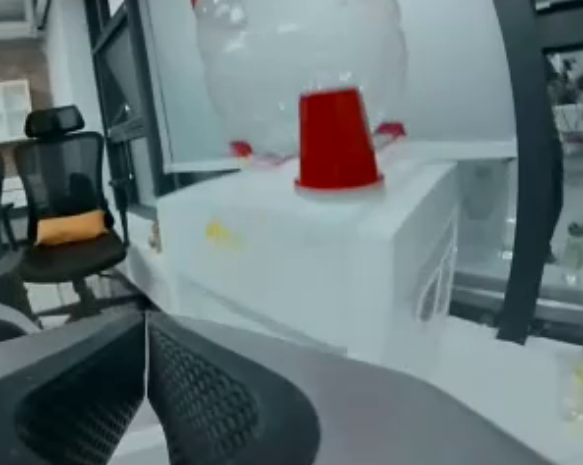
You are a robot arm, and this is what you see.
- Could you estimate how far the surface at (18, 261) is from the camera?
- 0.603 meters.
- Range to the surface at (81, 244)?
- 1.157 meters.
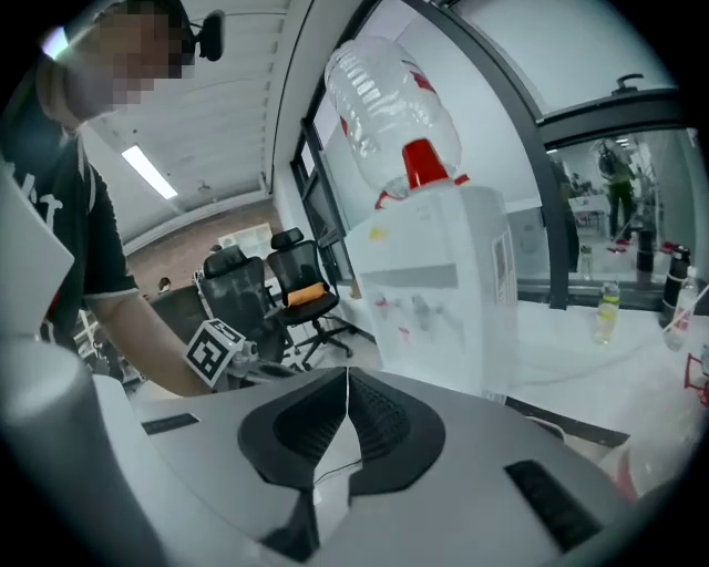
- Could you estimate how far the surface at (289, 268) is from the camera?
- 1.613 meters.
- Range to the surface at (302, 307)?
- 1.378 meters.
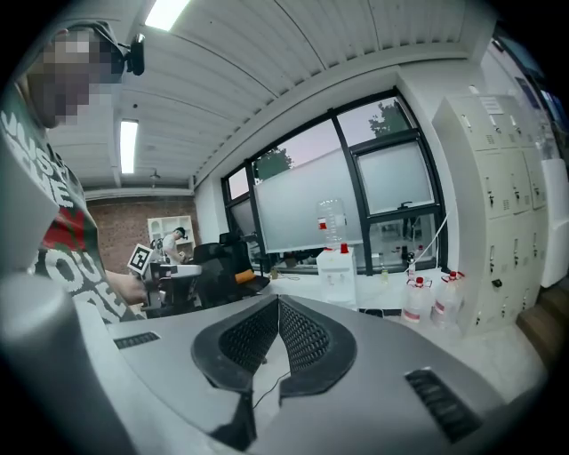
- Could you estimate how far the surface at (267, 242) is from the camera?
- 2.408 meters.
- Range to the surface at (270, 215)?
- 2.279 meters.
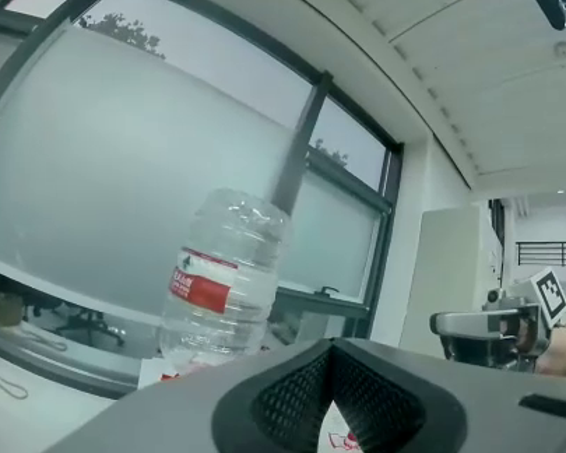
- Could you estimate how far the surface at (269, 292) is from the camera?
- 0.464 meters.
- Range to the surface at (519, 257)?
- 3.984 meters.
